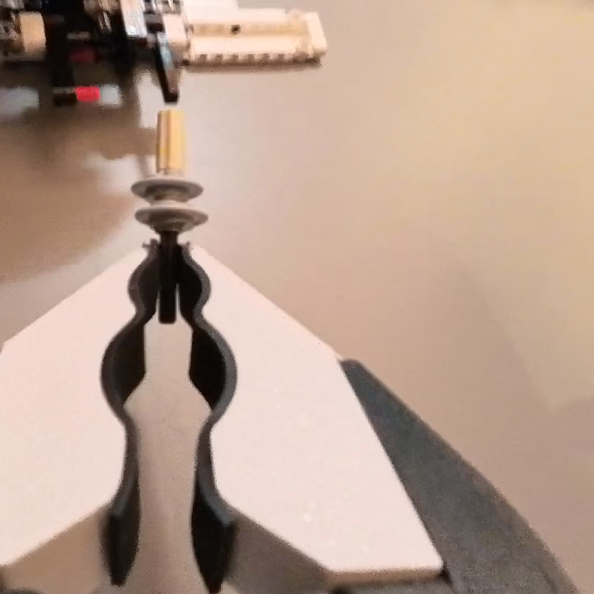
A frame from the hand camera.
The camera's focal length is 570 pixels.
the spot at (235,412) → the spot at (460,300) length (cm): 18.8
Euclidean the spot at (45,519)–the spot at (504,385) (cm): 20.9
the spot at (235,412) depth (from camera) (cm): 8.4
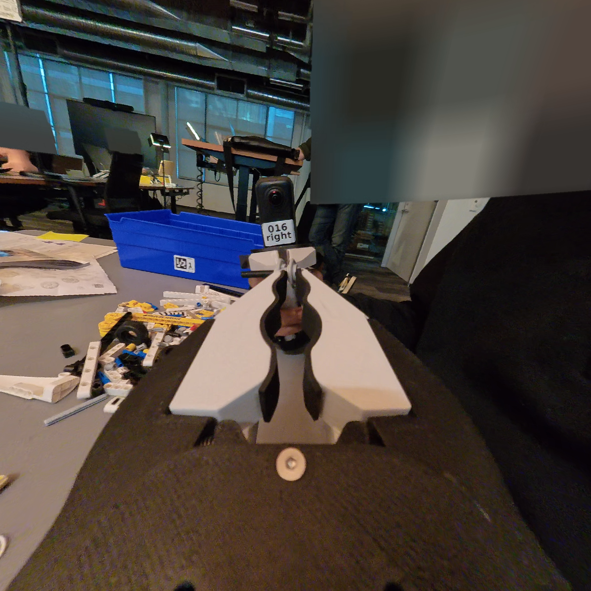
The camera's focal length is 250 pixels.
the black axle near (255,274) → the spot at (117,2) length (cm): 563.8
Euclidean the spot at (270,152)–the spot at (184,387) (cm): 176.4
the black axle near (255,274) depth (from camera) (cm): 20.6
